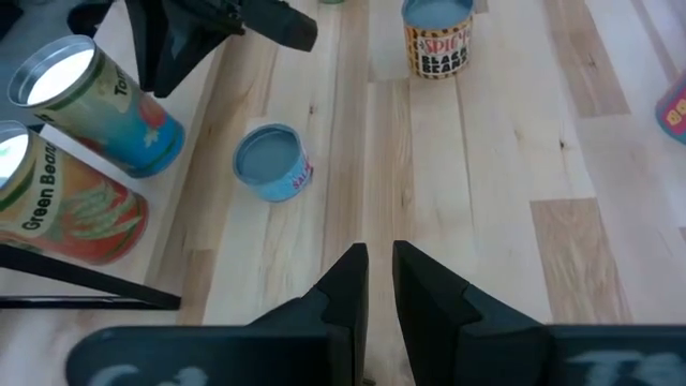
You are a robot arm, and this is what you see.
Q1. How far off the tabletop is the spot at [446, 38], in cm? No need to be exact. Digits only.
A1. 5

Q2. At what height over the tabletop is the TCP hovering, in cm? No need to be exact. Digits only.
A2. 16

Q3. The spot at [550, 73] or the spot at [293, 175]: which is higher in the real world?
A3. spot at [293, 175]

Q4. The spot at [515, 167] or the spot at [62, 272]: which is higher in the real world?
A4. spot at [62, 272]

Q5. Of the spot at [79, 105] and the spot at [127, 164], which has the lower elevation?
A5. spot at [127, 164]

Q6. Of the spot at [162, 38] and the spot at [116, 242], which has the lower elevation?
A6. spot at [116, 242]

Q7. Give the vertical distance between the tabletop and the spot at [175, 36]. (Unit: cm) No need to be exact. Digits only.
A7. 14

